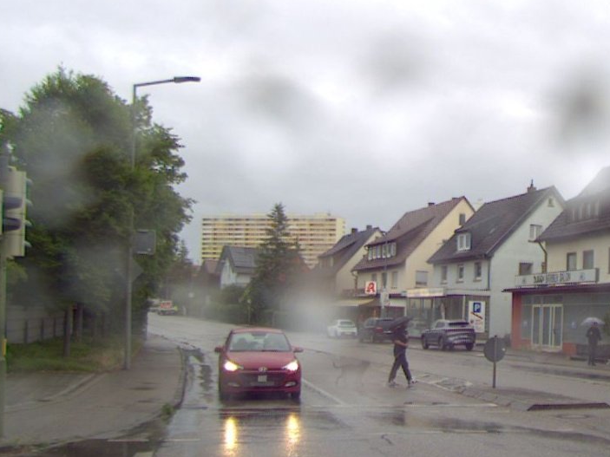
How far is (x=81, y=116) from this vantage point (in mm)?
26309

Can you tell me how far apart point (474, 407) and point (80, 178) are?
1421 centimetres

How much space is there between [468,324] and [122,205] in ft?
116

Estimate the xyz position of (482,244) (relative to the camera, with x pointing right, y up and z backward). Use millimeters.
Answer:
(12052, -970, -56843)

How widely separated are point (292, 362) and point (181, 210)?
70.6ft

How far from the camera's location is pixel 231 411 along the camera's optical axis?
18113mm

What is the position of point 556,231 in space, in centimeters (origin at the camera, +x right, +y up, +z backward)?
(1445, -10, -4766)

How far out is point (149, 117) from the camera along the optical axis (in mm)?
32712

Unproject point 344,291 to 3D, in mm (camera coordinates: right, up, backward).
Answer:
(3761, -5587, -78561)

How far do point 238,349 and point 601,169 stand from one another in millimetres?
36175

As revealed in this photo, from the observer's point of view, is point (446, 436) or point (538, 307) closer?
point (446, 436)

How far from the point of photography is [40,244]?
2422 centimetres

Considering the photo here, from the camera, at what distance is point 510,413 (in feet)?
44.8

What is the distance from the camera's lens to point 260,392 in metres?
18.0

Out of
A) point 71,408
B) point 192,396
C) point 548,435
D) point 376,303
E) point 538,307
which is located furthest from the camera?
point 376,303

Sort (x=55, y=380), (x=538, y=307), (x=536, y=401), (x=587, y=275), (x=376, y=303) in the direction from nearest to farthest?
(x=536, y=401) < (x=55, y=380) < (x=587, y=275) < (x=538, y=307) < (x=376, y=303)

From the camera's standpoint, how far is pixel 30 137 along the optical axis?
82.4 feet

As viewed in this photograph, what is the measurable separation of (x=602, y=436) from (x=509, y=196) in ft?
174

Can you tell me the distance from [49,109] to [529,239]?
130ft

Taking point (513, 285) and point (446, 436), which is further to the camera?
point (513, 285)

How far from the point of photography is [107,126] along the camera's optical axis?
26690mm

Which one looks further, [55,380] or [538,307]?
[538,307]

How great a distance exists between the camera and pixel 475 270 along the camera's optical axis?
58.7 meters
